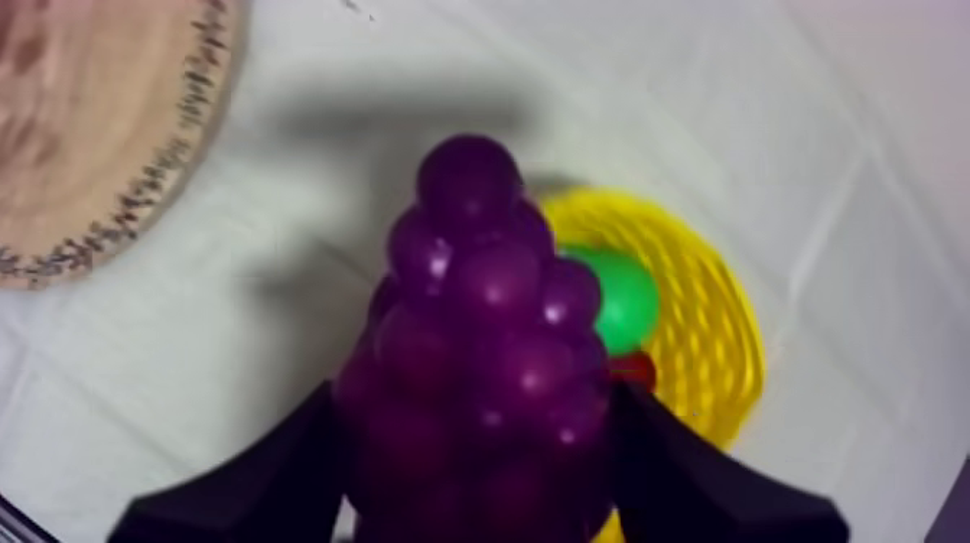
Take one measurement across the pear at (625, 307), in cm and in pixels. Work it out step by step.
Physical span: about 6.0 cm
Edges: (600, 249), (642, 344)
Span in the image = sqrt((642 - 600)^2 + (344 - 249)^2) = 104 px
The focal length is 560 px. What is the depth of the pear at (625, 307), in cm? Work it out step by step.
Distance = focal length * physical span / span in the image = 560 * 6.0 / 104 = 32.3 cm
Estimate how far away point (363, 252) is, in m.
0.324
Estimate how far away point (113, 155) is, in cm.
27.6
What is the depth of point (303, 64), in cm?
30.5
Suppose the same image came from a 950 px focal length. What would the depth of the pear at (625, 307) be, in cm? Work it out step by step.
Distance = focal length * physical span / span in the image = 950 * 6.0 / 104 = 54.8 cm
